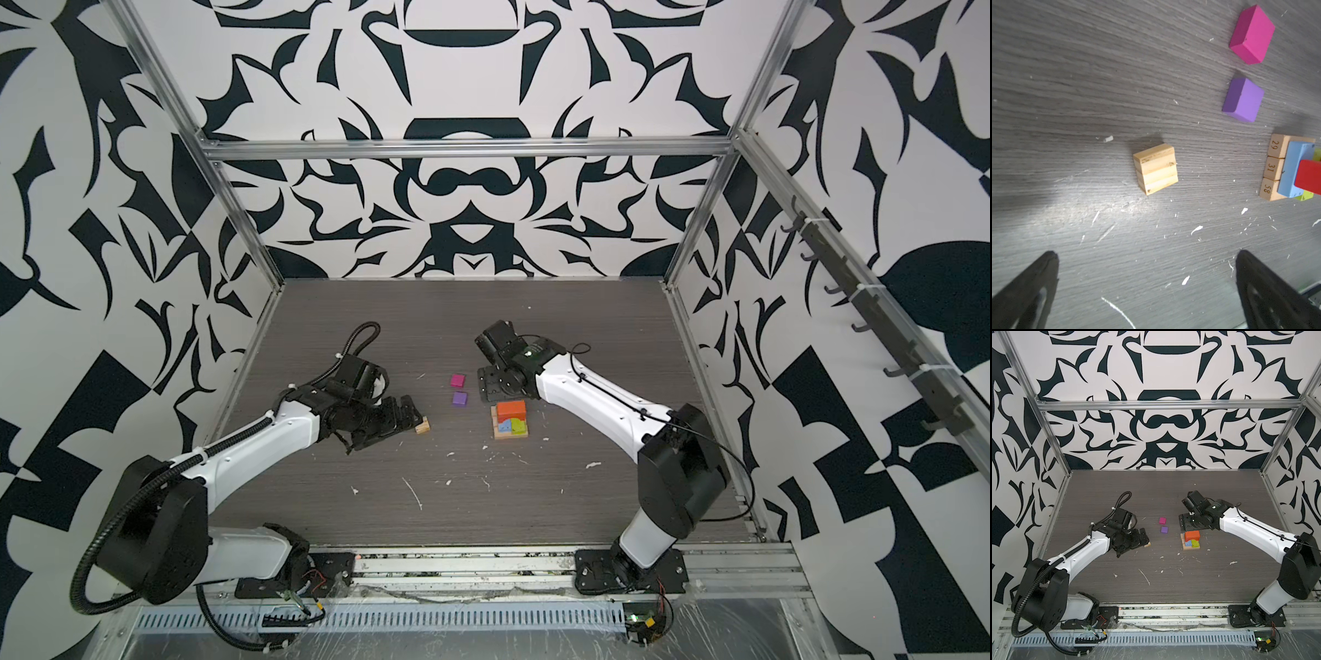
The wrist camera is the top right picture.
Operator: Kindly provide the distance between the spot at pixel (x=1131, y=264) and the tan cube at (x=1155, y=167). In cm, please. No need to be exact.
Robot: Somewhere around 9 centimeters.
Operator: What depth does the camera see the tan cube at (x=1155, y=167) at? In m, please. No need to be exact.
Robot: Its depth is about 0.14 meters.
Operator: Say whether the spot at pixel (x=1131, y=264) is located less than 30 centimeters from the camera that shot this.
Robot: Yes.
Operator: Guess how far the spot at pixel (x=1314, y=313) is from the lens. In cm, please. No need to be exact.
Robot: That's 6 centimeters.
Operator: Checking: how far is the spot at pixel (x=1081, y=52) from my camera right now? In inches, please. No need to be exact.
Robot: Looks like 4 inches.
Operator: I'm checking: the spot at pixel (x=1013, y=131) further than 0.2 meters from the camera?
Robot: No.
